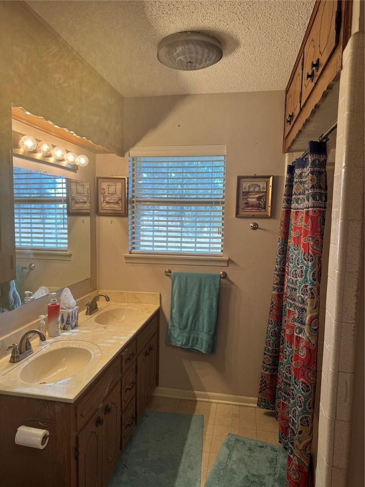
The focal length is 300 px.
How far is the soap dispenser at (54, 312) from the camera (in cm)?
183.1
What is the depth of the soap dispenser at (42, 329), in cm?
180.5
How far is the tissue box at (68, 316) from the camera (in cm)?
196.2
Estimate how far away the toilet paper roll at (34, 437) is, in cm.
123.2
